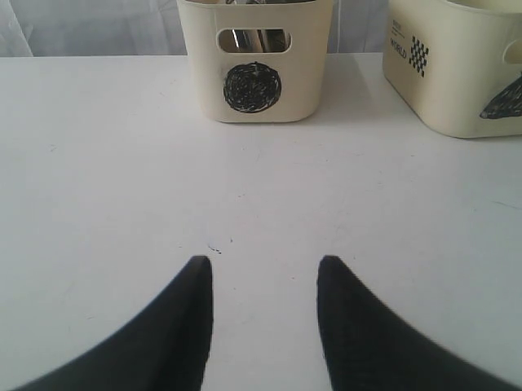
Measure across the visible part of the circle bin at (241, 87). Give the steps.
True size ~ 15.6 cm
Edges: (189, 61), (325, 61)
Size in pixels = 325 - 189 = 136 px
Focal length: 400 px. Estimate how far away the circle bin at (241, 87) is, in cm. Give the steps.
Depth = focal length * true size / size in pixels = 400 * 15.6 / 136 = 45.9 cm
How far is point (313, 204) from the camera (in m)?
0.38
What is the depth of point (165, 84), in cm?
60.5
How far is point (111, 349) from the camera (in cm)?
7.1
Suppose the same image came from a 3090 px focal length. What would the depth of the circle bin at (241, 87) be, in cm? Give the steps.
Depth = focal length * true size / size in pixels = 3090 * 15.6 / 136 = 354.4 cm
